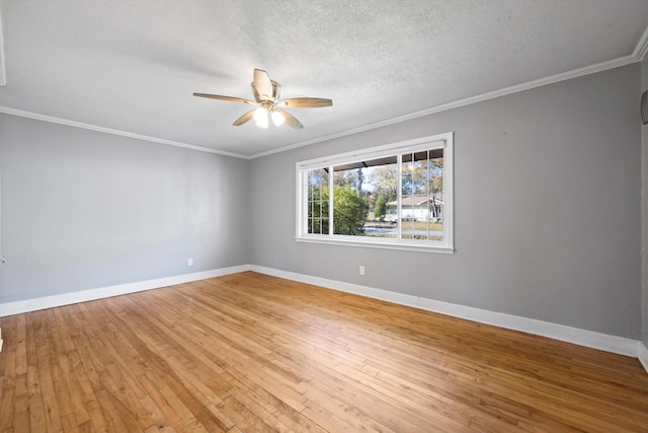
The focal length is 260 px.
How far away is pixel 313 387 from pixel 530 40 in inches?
120

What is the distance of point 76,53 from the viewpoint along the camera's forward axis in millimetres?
2121

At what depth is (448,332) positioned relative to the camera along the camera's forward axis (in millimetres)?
2686

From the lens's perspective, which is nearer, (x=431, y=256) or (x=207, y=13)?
(x=207, y=13)

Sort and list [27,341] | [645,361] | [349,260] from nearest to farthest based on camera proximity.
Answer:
[645,361] < [27,341] < [349,260]

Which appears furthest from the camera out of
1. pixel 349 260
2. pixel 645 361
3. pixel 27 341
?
pixel 349 260

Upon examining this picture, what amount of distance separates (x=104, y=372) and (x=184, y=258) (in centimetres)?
296

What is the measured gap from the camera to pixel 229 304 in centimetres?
357

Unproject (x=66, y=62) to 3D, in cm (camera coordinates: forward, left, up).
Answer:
(224, 225, 134)

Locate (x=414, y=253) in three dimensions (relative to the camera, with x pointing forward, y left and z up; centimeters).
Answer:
(344, -121, -49)

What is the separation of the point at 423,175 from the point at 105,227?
4751 mm

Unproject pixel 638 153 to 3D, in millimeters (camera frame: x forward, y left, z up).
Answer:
(2199, -2686, 536)

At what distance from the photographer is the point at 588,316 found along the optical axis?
2377mm

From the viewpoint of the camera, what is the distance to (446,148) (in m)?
3.20

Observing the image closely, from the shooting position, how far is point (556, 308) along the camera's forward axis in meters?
2.52

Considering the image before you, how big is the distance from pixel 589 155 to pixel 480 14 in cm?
175

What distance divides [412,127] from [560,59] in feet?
4.99

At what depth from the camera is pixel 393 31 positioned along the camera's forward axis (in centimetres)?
189

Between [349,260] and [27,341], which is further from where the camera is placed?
[349,260]

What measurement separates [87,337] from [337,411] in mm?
2697

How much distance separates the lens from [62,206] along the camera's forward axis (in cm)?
360

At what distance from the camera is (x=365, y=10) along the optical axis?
66.6 inches
